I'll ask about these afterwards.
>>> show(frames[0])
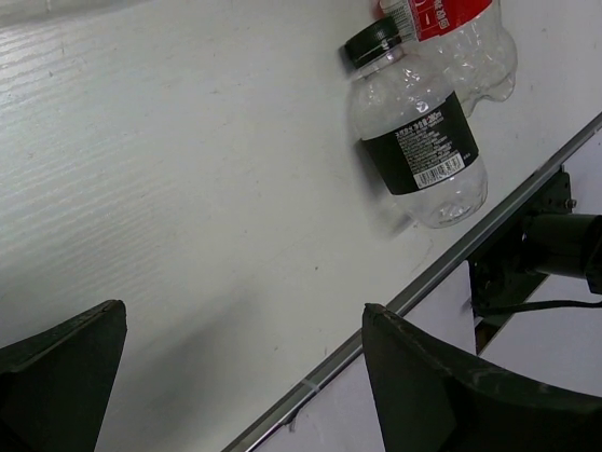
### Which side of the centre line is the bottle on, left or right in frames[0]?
right

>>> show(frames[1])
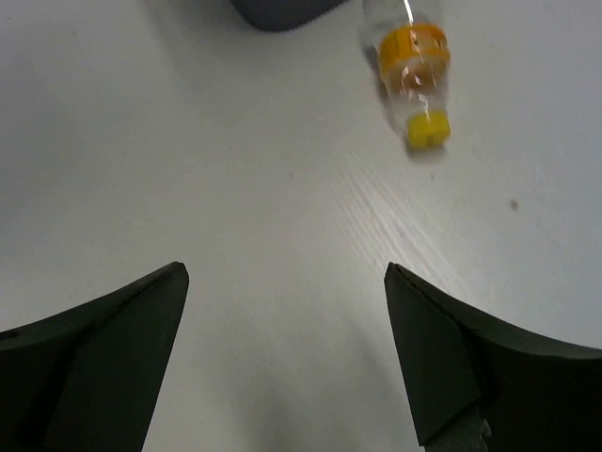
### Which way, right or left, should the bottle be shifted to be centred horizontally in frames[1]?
left

